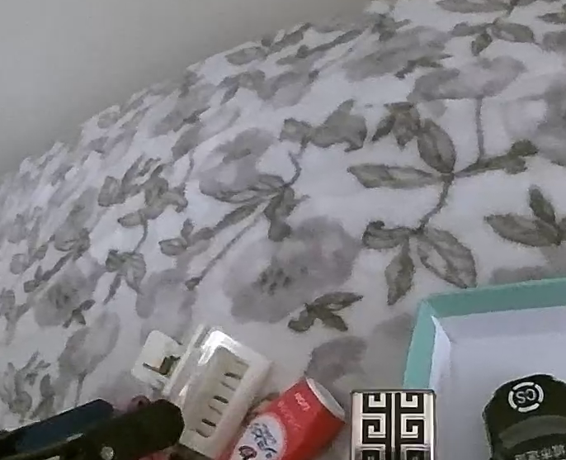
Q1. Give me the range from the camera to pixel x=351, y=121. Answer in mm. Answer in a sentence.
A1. The z-distance from the camera to pixel x=351, y=121 is 309 mm.

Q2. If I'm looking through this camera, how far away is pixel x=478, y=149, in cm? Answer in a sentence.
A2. The estimated depth of pixel x=478, y=149 from the camera is 23.9 cm.

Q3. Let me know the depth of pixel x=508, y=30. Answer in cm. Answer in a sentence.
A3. In this image, the depth of pixel x=508, y=30 is roughly 30.2 cm.

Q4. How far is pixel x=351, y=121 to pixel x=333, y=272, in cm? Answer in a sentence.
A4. The 3D distance between pixel x=351, y=121 and pixel x=333, y=272 comes to 11.2 cm.

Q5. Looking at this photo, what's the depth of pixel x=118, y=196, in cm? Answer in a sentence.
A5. The depth of pixel x=118, y=196 is 43.0 cm.

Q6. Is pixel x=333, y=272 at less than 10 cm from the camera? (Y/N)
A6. N.

